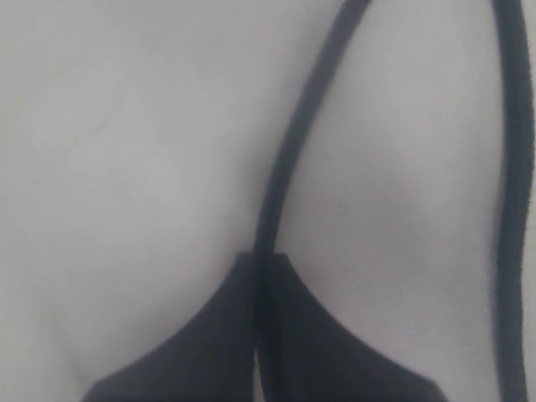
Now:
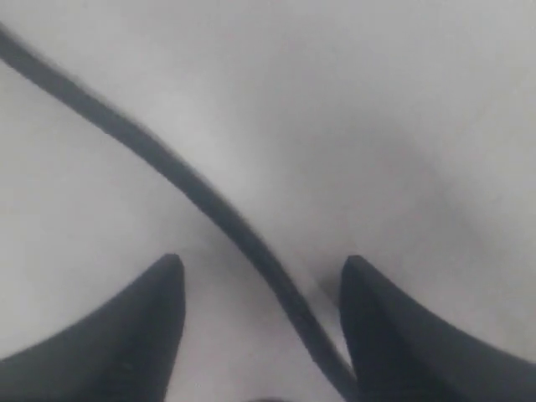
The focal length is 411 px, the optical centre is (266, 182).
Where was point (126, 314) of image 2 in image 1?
on the gripper
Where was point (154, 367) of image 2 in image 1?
on the gripper
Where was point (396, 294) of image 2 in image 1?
on the gripper
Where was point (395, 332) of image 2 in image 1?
on the gripper
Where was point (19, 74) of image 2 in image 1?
out of view
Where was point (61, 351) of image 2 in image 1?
on the gripper
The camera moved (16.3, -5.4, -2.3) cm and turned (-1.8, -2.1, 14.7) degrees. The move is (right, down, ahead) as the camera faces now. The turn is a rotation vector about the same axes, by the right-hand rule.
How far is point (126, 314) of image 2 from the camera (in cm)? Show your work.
Match in image 1: it moves with the camera, so can't triangulate
Depth ≈ 8.2 cm
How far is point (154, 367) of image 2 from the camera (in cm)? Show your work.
Match in image 1: it moves with the camera, so can't triangulate
Depth ≈ 9.1 cm
